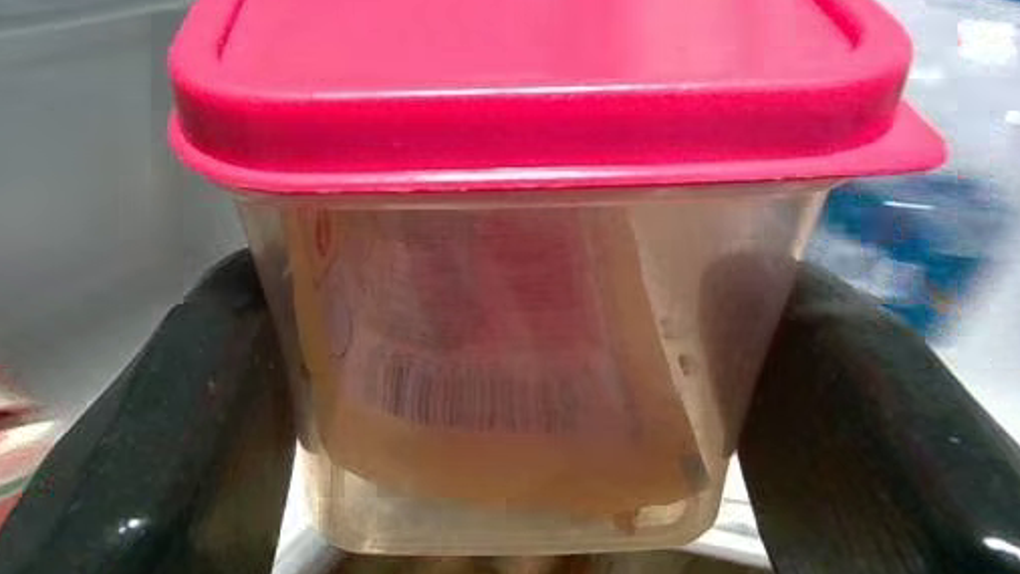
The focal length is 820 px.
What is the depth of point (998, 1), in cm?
24.2
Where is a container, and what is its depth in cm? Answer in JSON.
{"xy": [529, 101], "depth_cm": 6.0}
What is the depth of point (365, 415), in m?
0.092
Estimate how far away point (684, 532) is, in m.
0.100
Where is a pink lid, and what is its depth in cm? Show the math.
Location: (511, 15)
Edge pixels: (183, 22), (876, 4)
Span in pixels = sqrt((876 - 183)^2 + (22 - 4)^2) = 693 px
Real span ≈ 6.2 cm
Depth = focal length * real span / span in pixels = 820 * 6.2 / 693 = 7.3 cm
